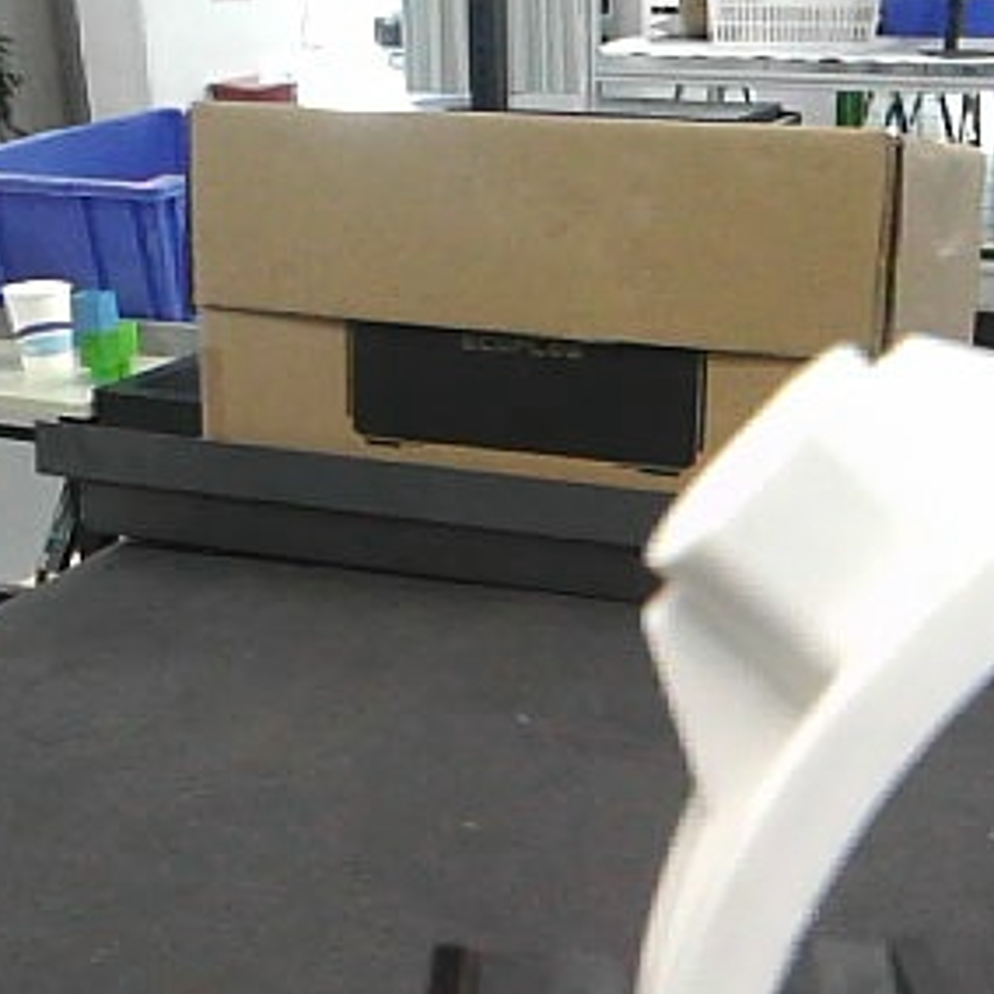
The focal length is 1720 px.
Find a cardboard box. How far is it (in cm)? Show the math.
Position in the image: (565, 299)
Edge pixels: (199, 288), (972, 312)
Size in the image = √((972 - 199)² + (312 - 288)²) = 773 px
Physical size ≈ 49.7 cm
Depth = focal length · physical size / size in the image = 1720 · 49.7 / 773 = 110.6 cm
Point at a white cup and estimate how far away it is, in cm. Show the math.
Position in the image: (36, 306)
Edge pixels: (36, 280), (40, 374)
Size in the image = √((40 - 36)² + (374 - 280)²) = 94 px
Physical size ≈ 9.1 cm
Depth = focal length · physical size / size in the image = 1720 · 9.1 / 94 = 166.5 cm
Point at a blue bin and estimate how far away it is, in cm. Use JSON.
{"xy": [85, 204], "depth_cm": 173.4}
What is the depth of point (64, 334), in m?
1.71
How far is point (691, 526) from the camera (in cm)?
9.2
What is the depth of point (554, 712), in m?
0.92
